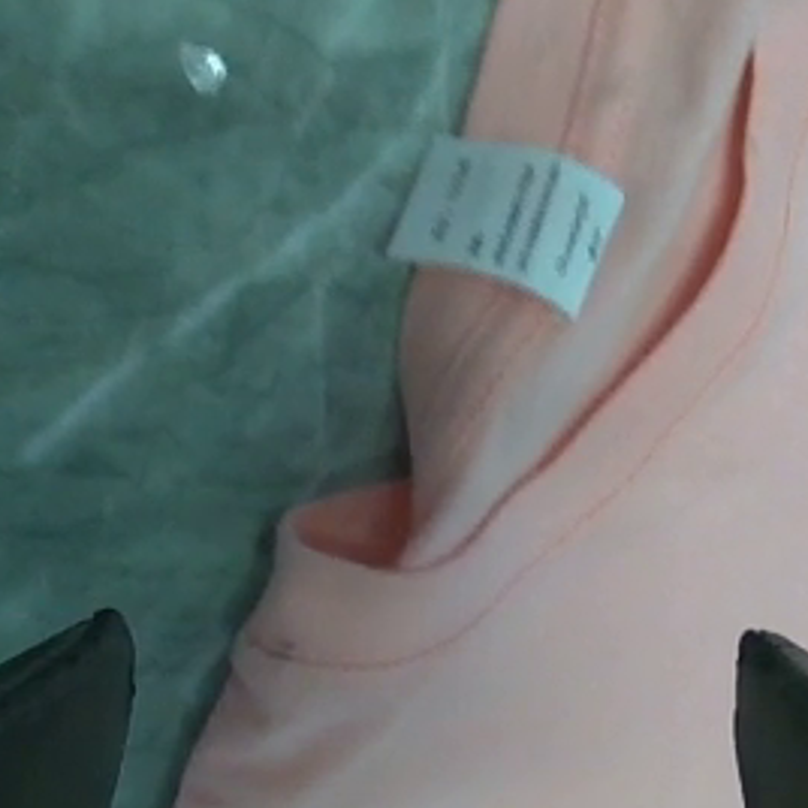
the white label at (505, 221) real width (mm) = 33
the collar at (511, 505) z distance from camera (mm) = 226
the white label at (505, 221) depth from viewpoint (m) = 0.195
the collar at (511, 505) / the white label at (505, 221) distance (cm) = 5.6
